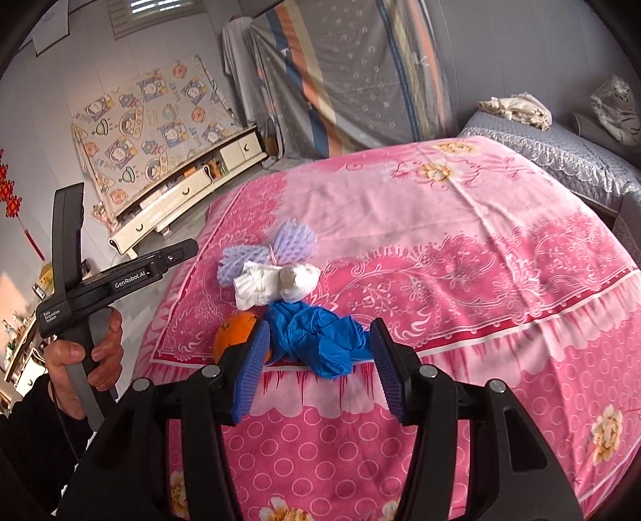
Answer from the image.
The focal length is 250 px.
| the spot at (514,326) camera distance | 0.16 m |
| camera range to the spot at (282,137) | 2.30 m |
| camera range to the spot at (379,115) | 1.55 m |
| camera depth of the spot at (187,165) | 2.06 m |
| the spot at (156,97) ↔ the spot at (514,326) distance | 2.79 m |
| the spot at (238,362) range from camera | 0.08 m |
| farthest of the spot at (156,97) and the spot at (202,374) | the spot at (156,97) |
